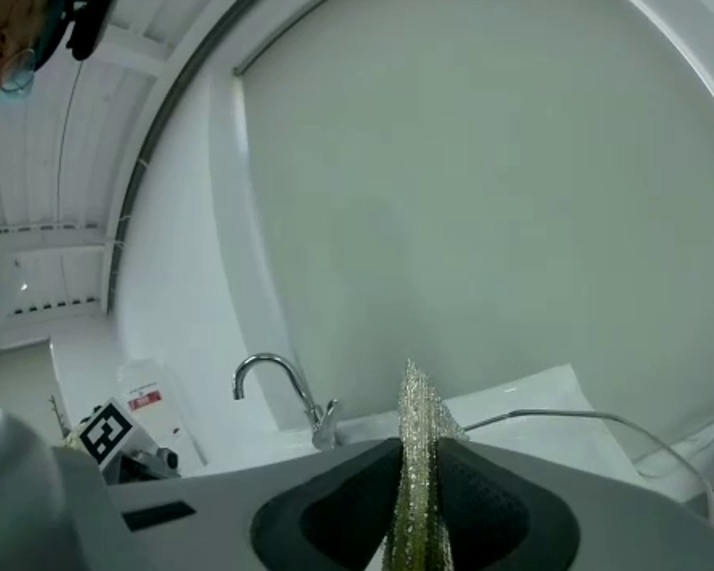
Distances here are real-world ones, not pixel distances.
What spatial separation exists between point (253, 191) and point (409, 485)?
1.067m

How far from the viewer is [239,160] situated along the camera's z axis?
98.7 centimetres

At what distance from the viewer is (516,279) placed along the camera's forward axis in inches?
17.96

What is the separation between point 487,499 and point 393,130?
764 mm

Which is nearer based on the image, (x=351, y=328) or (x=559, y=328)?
(x=559, y=328)

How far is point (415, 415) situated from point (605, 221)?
590 millimetres

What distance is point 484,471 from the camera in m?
0.058

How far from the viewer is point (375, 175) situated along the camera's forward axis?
2.141ft

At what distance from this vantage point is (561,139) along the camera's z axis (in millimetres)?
395

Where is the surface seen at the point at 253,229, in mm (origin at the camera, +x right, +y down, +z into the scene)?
(-391, -213, 926)

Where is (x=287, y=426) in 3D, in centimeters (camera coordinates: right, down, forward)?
(-23.5, 42.5, 68.9)

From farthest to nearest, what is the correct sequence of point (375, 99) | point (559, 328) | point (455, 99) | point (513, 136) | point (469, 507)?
point (375, 99), point (455, 99), point (513, 136), point (559, 328), point (469, 507)

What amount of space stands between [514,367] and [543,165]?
0.477 meters

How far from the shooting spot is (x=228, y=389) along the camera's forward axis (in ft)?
2.635

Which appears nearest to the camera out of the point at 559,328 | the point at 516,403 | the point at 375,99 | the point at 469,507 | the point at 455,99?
the point at 469,507

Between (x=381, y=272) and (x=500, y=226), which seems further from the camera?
(x=381, y=272)

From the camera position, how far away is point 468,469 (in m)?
0.065

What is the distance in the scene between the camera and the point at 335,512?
0.058 metres

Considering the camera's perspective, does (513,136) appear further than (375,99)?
No

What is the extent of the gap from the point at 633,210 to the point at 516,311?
1.200 feet

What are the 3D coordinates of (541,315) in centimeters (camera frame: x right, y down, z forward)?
(39.7, 5.7, 42.3)

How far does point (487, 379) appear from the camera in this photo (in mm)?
485

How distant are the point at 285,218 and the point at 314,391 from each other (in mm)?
587
